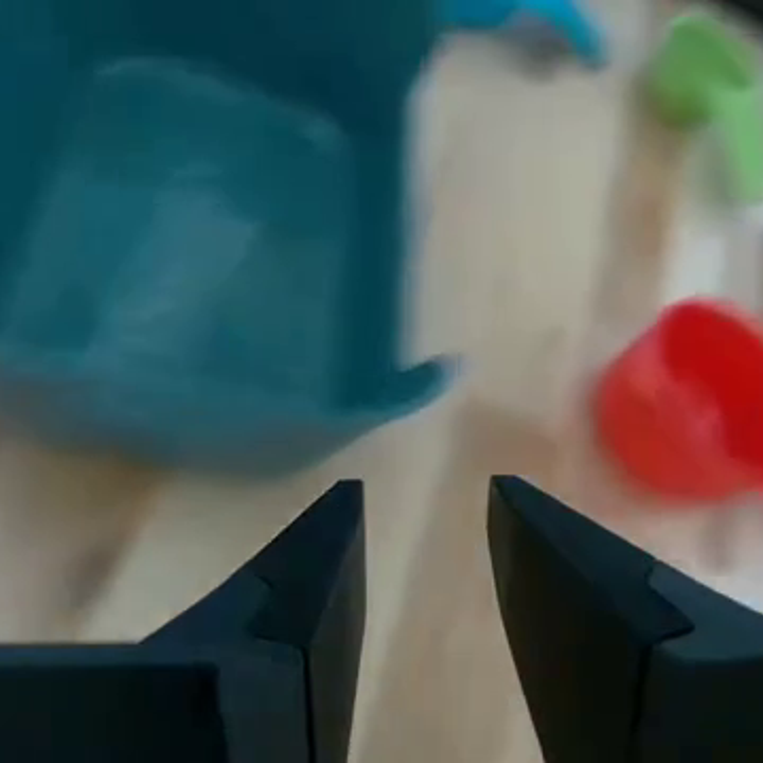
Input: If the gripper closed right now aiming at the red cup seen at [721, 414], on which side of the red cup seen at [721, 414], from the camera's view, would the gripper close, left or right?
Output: left
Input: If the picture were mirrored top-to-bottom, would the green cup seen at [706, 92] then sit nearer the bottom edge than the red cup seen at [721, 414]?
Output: yes
